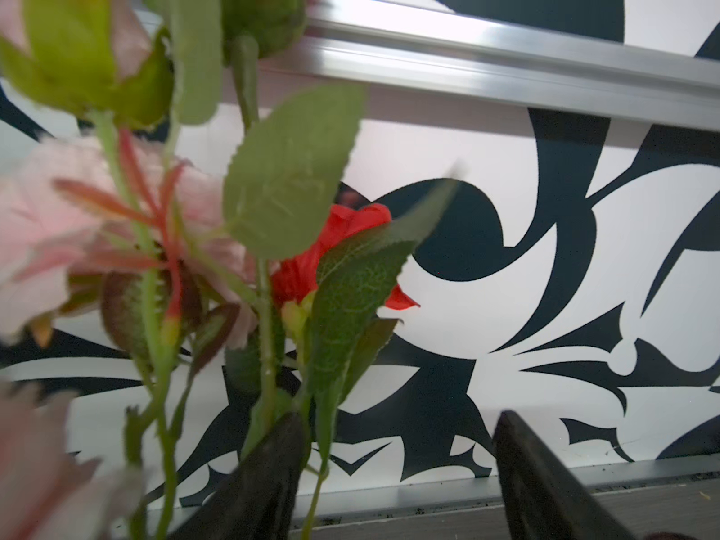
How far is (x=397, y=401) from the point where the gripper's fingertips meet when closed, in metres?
0.230

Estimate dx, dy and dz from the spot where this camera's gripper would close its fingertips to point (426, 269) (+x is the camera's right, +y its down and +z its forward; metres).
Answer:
(0.043, -0.048, 0.139)

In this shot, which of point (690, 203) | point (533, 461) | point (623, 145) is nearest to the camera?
point (533, 461)

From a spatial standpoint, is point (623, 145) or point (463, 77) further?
point (623, 145)

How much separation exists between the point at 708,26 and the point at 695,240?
163 millimetres

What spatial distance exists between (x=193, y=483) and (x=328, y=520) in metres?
0.148

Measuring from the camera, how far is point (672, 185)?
20.5 cm

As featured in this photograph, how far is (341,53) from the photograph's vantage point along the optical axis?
14.0cm

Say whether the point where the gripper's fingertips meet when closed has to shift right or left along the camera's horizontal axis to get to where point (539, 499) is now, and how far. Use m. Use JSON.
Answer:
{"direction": "right", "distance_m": 0.029}

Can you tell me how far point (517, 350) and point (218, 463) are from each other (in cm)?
32.5

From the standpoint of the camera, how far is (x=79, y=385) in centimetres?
27.9

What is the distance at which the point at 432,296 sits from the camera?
0.249 m

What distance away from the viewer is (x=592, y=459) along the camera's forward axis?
389 millimetres

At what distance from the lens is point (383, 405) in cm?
31.2

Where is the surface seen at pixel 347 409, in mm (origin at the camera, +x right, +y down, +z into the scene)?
(-10, 130, 311)

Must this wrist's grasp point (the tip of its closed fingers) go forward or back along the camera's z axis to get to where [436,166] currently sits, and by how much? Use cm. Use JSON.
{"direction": "forward", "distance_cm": 9.9}

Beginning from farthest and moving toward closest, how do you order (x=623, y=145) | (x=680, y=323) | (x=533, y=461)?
(x=680, y=323), (x=623, y=145), (x=533, y=461)

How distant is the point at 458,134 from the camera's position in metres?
0.183

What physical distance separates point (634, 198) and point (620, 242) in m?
0.037

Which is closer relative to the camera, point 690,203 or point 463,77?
point 463,77

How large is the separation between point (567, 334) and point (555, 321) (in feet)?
0.082

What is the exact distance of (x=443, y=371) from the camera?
294 millimetres

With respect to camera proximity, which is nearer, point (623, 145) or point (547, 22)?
point (547, 22)

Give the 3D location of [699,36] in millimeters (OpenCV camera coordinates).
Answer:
(206, -133, 153)

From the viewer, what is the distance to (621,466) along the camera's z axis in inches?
15.46

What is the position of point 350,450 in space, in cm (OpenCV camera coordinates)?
(-0.8, 18.4, 34.2)

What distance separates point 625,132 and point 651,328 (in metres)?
0.214
